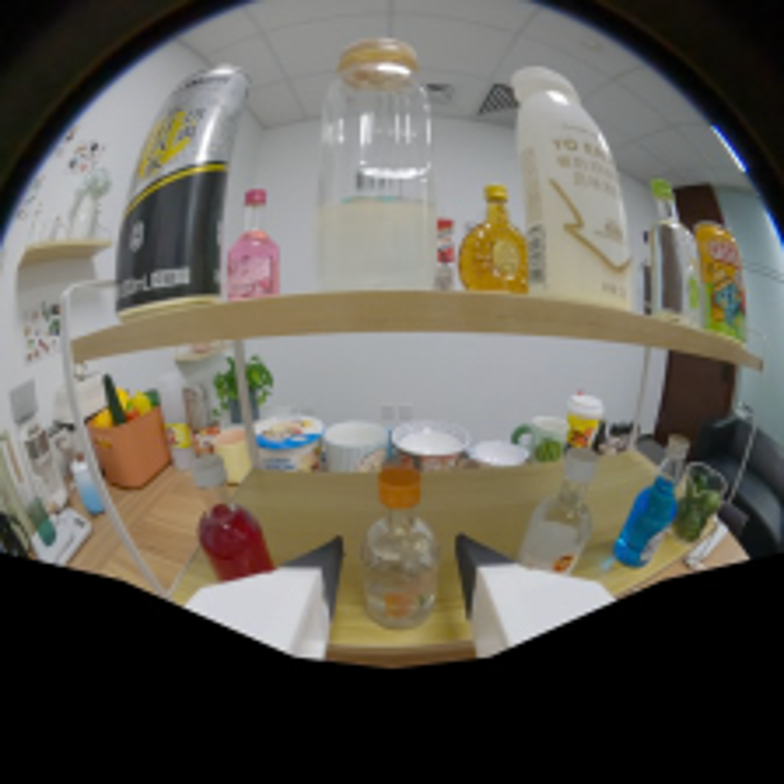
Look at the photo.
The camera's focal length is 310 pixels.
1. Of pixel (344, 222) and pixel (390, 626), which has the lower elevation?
Pixel (390, 626).
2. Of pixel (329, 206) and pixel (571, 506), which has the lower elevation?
Pixel (571, 506).
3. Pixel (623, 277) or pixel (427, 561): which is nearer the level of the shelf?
Pixel (427, 561).
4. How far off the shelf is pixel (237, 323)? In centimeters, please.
16.1 cm.
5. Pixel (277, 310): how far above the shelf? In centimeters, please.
16.4 cm.
